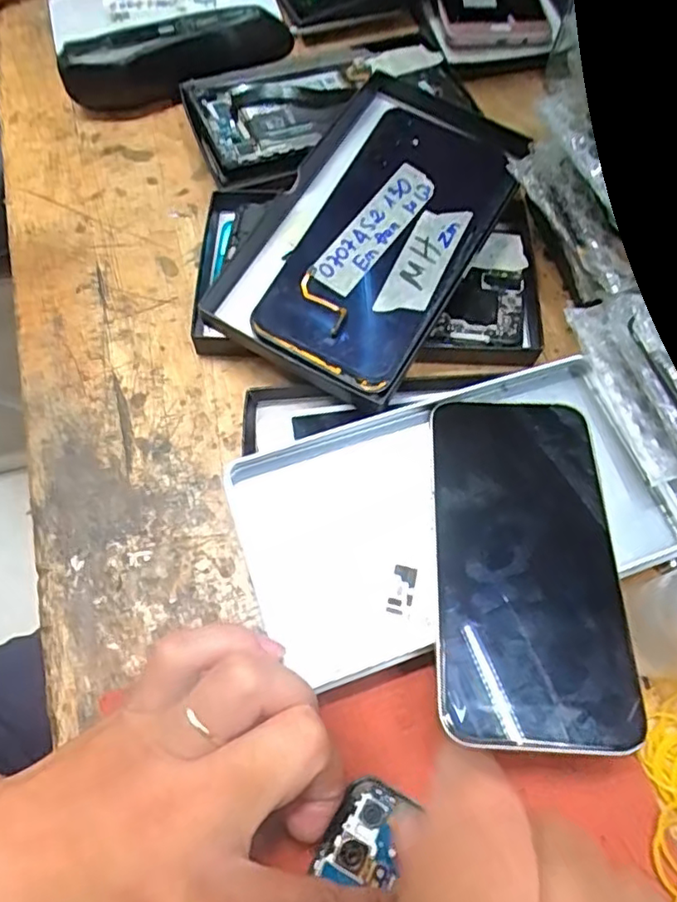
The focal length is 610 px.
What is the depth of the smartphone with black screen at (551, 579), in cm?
24.1
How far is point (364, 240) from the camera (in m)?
0.291
